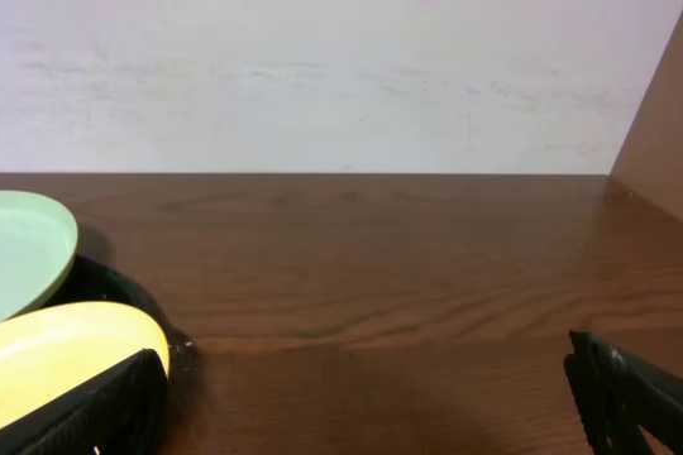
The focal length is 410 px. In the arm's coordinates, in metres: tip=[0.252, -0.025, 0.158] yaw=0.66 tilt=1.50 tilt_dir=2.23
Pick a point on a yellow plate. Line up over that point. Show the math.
Yellow plate: at (51, 354)
Going straight down, the gripper lands: below the picture
Gap right in the picture ≈ -0.199 m
Gap up in the picture ≈ 0.133 m
Picture right, in the arm's axes = (cos(yaw), sin(yaw)) = (cos(0.66), sin(0.66)) = (0.790, 0.613)
Picture up, in the arm's axes = (-sin(yaw), cos(yaw)) = (-0.613, 0.790)
Move = gap right × picture right + gap up × picture up = -0.199 × (0.790, 0.613) + 0.133 × (-0.613, 0.790) = (-0.239, -0.017) m
Goal = tip + move = (0.252, -0.025) + (-0.239, -0.017) = (0.013, -0.042) m
Length of the move = √((-0.239)² + (-0.017)²) = 0.240 m
Lined up before the move (within 0.02 m)? 0.240 ≥ 0.02, so no
